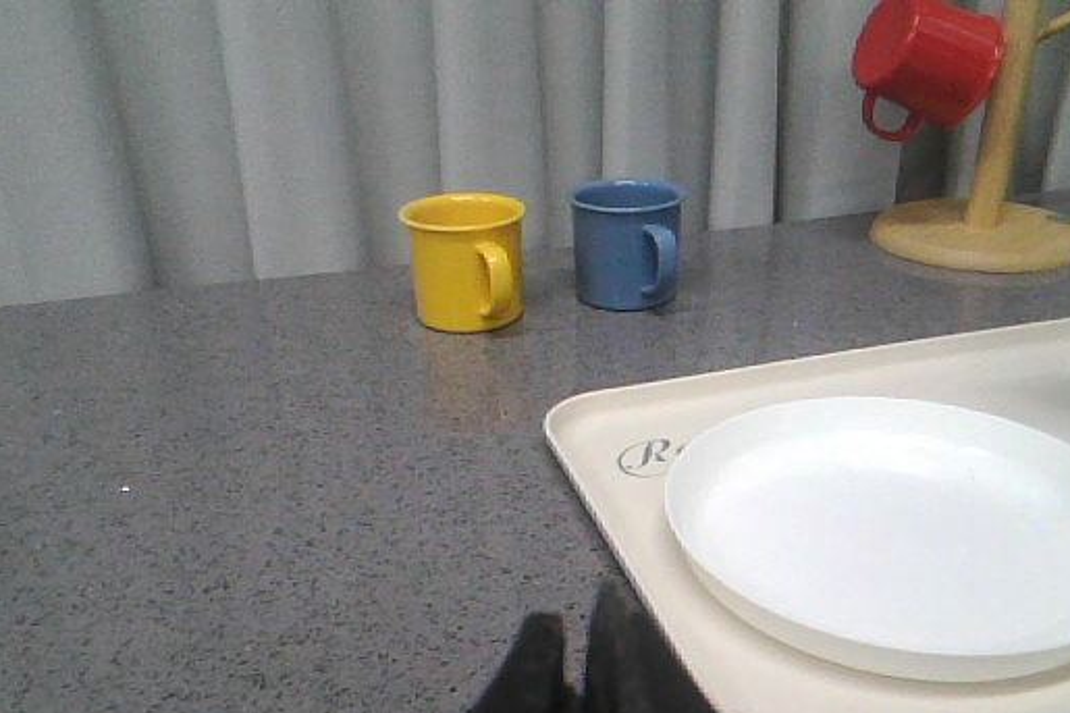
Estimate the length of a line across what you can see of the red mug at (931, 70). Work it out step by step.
True size ≈ 9.0 cm
Endpoints: (852, 70), (996, 70)
Apparent size = 996 - 852 = 144 px
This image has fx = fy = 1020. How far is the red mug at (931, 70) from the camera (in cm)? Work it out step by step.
Depth = focal length × true size / apparent size = 1020 × 9.0 / 144 = 63.8 cm
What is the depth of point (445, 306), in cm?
62.0
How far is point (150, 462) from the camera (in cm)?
48.5
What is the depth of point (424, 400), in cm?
54.2
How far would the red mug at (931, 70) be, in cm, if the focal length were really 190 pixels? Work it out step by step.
Depth = focal length × true size / apparent size = 190 × 9.0 / 144 = 11.9 cm
